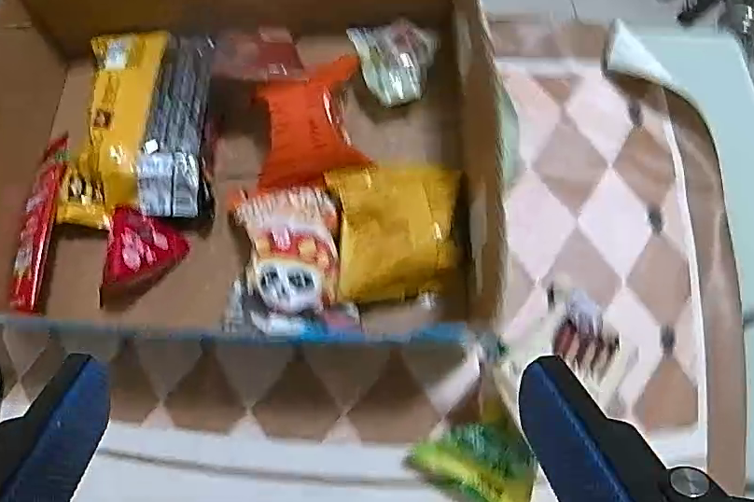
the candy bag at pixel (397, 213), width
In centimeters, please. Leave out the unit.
6.5
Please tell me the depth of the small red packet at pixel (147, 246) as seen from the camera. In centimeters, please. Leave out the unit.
35.7
